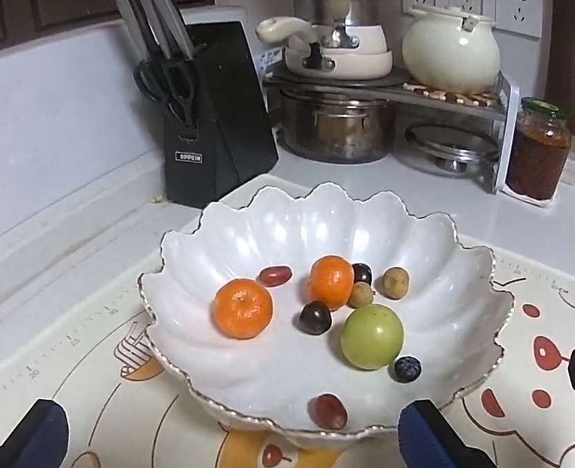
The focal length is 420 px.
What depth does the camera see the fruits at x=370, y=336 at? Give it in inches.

Looking through the camera, the fruits at x=370, y=336 is about 11.4 inches away.

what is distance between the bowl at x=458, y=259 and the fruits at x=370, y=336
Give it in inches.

The distance from the bowl at x=458, y=259 to the fruits at x=370, y=336 is 5.0 inches.

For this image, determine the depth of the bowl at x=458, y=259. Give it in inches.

The distance from the camera to the bowl at x=458, y=259 is 14.2 inches.

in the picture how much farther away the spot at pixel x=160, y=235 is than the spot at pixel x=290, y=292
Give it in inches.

How much farther the spot at pixel x=160, y=235 is than the spot at pixel x=290, y=292 from the camera: 4.3 inches.

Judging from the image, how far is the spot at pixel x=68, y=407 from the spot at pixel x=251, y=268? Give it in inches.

The spot at pixel x=68, y=407 and the spot at pixel x=251, y=268 sit about 8.1 inches from each other.

